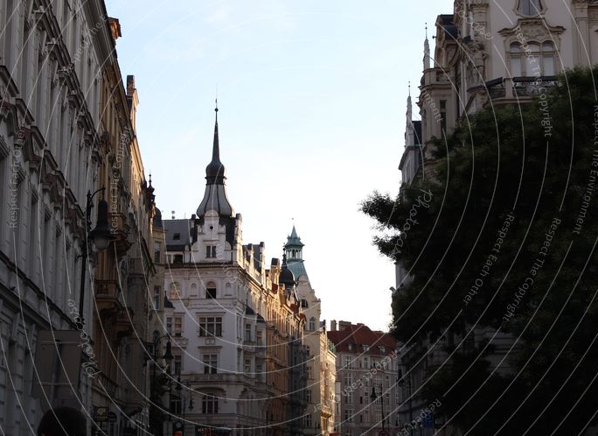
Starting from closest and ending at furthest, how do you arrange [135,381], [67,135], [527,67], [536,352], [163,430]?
[536,352] < [67,135] < [527,67] < [135,381] < [163,430]

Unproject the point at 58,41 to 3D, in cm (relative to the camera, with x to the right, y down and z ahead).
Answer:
(-688, -503, 3216)

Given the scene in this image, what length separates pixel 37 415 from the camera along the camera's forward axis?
97.0 ft

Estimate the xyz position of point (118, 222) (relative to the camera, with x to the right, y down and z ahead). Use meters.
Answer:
(-7.79, 0.21, 48.55)

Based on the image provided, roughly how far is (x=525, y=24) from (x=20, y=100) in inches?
1190

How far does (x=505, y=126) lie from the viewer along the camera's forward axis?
3094 cm

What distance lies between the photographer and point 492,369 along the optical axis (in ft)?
135

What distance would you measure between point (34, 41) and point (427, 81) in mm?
36951

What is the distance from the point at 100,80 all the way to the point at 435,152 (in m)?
16.8

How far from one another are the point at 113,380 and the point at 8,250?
26656 mm

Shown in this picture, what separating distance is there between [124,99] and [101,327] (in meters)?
16.3

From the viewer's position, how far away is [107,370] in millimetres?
49524

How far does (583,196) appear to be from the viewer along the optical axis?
28201 millimetres

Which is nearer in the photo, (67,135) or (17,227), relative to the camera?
(17,227)

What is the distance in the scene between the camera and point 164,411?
7522 cm

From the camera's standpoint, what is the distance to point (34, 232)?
2901cm

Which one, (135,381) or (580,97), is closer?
(580,97)

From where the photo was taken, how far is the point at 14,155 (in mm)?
25947

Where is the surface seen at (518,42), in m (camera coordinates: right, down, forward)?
(9.82, -7.86, 50.59)

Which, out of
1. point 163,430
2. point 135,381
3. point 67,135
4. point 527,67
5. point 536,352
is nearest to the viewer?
point 536,352

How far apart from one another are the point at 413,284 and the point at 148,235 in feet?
150

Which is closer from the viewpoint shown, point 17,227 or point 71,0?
point 17,227

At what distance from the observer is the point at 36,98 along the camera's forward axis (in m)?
29.1
